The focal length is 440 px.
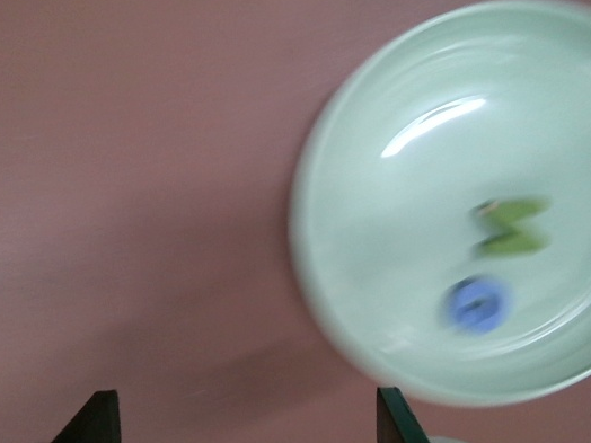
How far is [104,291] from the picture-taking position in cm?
24.3

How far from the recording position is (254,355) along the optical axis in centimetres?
25.1

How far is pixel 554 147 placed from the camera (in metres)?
0.235

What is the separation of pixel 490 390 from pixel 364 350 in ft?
0.239

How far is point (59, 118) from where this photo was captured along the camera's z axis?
0.230 metres

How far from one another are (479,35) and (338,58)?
2.68 inches

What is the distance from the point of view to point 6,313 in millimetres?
243

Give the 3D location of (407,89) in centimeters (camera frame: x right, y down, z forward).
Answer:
(5.7, -6.7, 22.6)

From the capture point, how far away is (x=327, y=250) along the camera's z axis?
0.744ft

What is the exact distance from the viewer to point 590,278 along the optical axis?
0.797 ft

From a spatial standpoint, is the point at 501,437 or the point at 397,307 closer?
the point at 397,307

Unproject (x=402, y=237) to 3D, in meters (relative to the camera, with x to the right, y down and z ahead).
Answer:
(0.057, 0.009, 0.238)

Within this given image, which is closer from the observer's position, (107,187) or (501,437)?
(107,187)

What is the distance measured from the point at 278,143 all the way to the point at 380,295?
100 millimetres

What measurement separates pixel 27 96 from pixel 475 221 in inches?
9.82

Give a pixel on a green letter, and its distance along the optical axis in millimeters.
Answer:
(510,227), 236 millimeters

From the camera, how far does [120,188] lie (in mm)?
236
